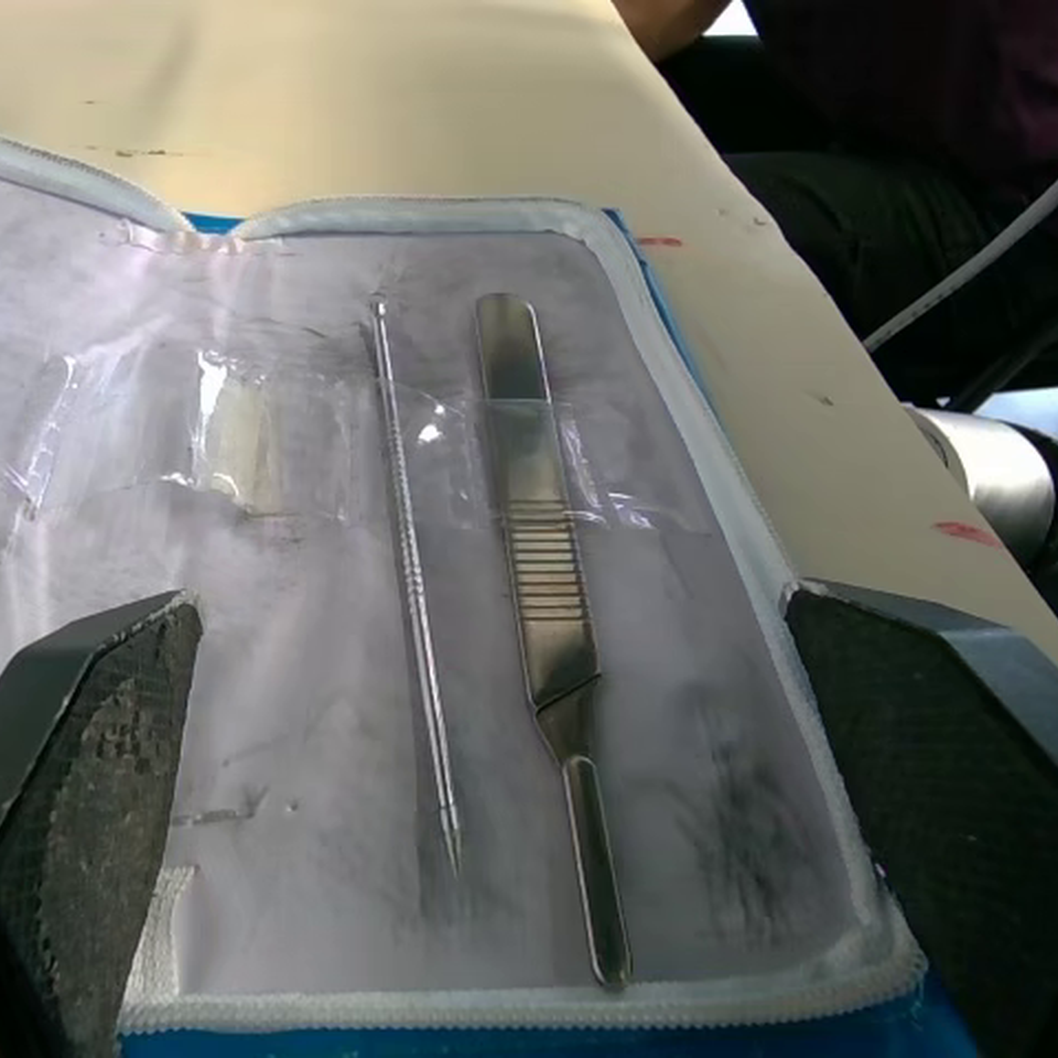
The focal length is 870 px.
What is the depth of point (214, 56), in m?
0.28
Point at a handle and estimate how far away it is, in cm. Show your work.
Pixel: (611, 953)
Edges: (577, 756), (616, 988)
Apparent size = √((616 − 577)² + (988 − 756)²) = 235 px
True size ≈ 2.3 cm
Distance from the camera = focal length × true size / apparent size = 870 × 2.3 / 235 = 8.5 cm
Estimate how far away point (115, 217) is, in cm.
17.9
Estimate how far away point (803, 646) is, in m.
0.10
